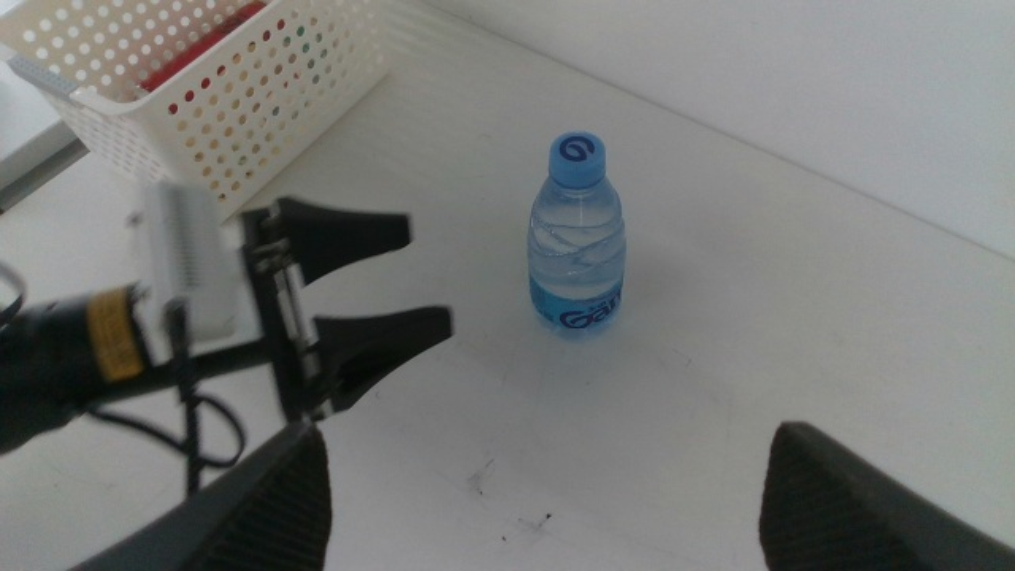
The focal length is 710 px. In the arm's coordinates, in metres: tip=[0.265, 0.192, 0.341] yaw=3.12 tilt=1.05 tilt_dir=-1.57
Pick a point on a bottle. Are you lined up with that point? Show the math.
Bottle: pixel (576, 222)
Spot straight below the gripper: below the image
Offset right in the image ≈ 0.025 m
Offset up in the image ≈ 0.249 m
Image right, in the arm's axes = (cos(yaw), sin(yaw)) = (cos(3.12), sin(3.12)) = (-1.000, 0.022)
Image up, in the arm's axes = (-sin(yaw), cos(yaw)) = (-0.022, -1.000)
Move = offset right * image right + offset up * image up = 0.025 * (-1.000, 0.022) + 0.249 * (-0.022, -1.000) = (-0.030, -0.248) m
Goal = tip + move = (0.265, 0.192) + (-0.030, -0.248) = (0.235, -0.056) m
Distance to move = sqrt((-0.030)^2 + (-0.248)^2) = 0.250 m
Lined up (within 0.02 m)? 0.250 >= 0.02, so no
